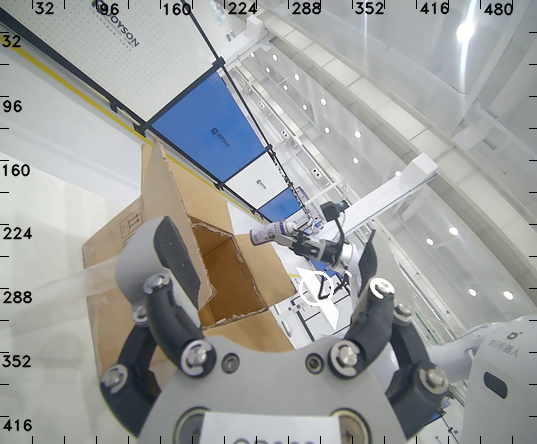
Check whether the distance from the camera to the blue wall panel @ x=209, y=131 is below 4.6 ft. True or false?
False.
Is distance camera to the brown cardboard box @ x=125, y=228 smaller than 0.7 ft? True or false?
False.
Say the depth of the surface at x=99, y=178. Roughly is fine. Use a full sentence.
The estimated depth of the surface at x=99, y=178 from the camera is 4 ft.
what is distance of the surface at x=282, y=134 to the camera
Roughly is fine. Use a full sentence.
Relative to the camera, the surface at x=282, y=134 sits at a depth of 23 ft.
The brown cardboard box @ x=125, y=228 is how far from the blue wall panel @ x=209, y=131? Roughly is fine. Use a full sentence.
In the real scene, the blue wall panel @ x=209, y=131 and the brown cardboard box @ x=125, y=228 are separated by 8 ft, point to point.
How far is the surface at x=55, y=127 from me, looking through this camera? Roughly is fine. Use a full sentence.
By my estimate, the surface at x=55, y=127 is 4 ft from the camera.
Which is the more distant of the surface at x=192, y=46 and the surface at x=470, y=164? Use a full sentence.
Of the surface at x=192, y=46 and the surface at x=470, y=164, the camera is farther from the surface at x=470, y=164.
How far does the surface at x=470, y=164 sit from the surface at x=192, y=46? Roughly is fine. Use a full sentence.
Measured point to point, the surface at x=192, y=46 and the surface at x=470, y=164 are 19 ft apart.
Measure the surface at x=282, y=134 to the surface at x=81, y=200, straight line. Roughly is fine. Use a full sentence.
The actual distance between the surface at x=282, y=134 and the surface at x=81, y=200 is close to 24 ft.
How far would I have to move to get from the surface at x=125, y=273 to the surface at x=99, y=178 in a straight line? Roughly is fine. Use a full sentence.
The surface at x=99, y=178 lies at a distance from the surface at x=125, y=273 of about 5 ft.
